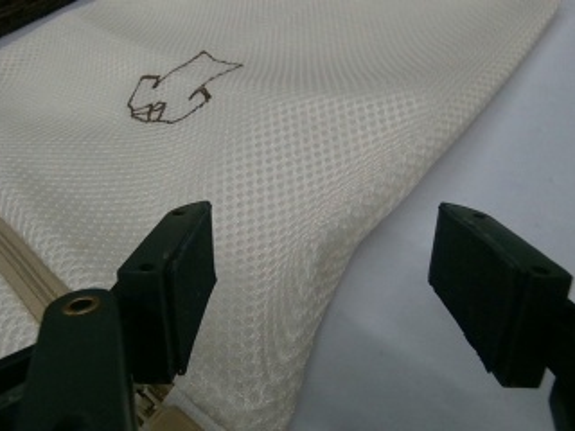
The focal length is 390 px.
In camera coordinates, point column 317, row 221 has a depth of 127mm.
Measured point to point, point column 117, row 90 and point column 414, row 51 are 169mm apart.
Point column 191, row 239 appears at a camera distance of 84mm.
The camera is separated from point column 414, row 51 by 216mm.
